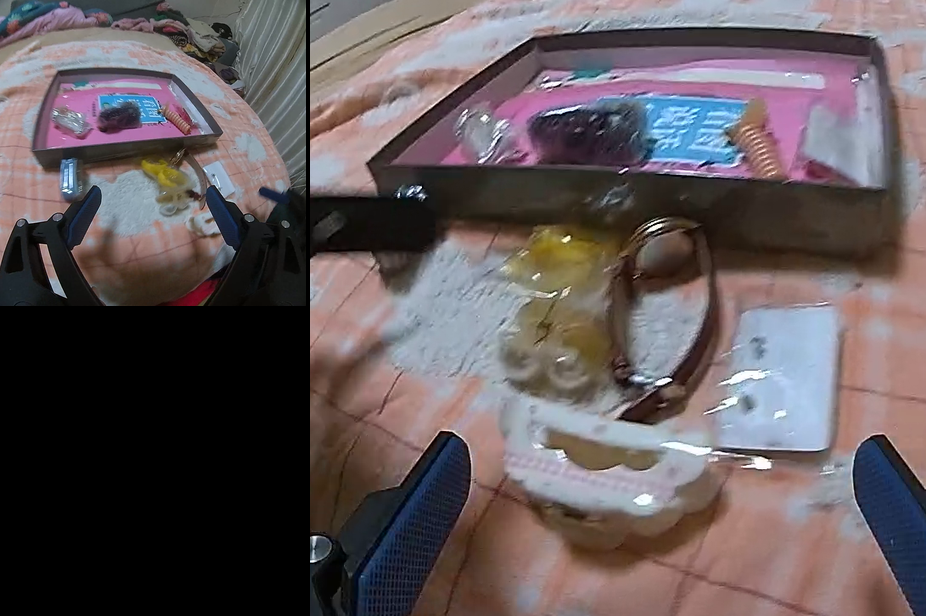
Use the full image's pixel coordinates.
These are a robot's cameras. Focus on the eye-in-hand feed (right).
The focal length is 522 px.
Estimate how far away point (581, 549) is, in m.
0.16
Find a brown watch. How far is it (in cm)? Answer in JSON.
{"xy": [666, 304], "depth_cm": 23.0}
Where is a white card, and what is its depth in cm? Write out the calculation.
Position in the image: (785, 379)
Opposite edges: (728, 374), (835, 382)
Size in pixels = √((835 - 728)² + (382 - 374)²) = 107 px
Physical size ≈ 4.0 cm
Depth = focal length · physical size / size in pixels = 522 · 4.0 / 107 = 19.5 cm
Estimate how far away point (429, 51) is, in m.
0.61
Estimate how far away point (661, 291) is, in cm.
23.6
